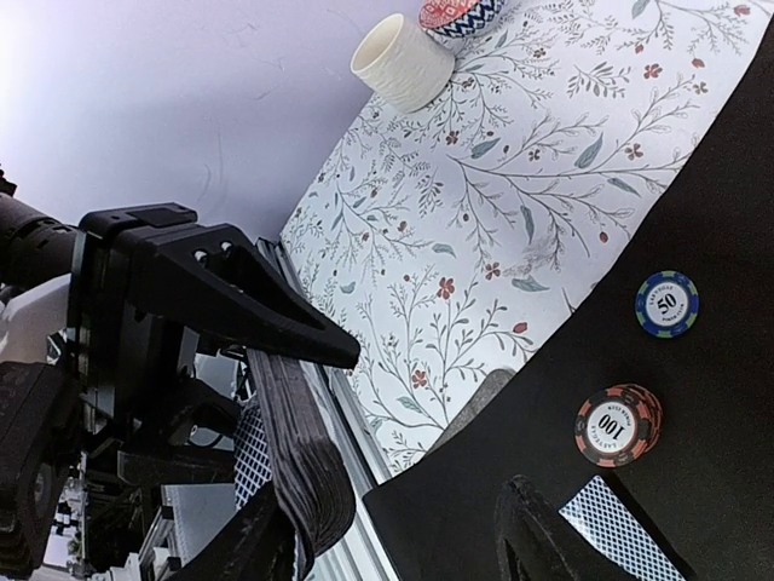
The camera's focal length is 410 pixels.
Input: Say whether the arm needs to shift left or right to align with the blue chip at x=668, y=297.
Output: Right.
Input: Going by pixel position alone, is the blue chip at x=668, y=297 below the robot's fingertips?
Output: No.
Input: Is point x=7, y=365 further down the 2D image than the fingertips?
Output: No.
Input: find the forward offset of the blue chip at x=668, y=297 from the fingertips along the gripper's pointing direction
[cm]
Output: 11.6 cm.
